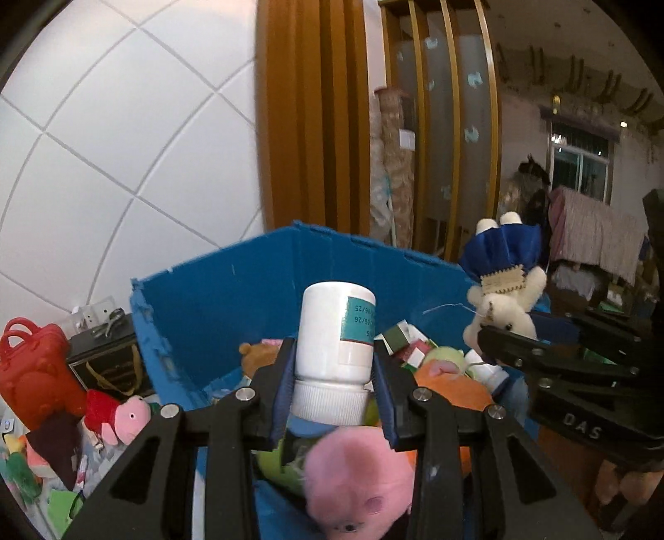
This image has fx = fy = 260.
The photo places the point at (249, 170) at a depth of 78.9 cm.
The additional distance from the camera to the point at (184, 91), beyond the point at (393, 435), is 45.1 cm.
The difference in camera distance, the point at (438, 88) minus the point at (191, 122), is 41.7 cm.
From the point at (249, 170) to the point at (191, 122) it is 27.3 cm.
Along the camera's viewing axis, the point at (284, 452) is 19.4 cm out.
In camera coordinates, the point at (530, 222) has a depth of 248.8 cm.
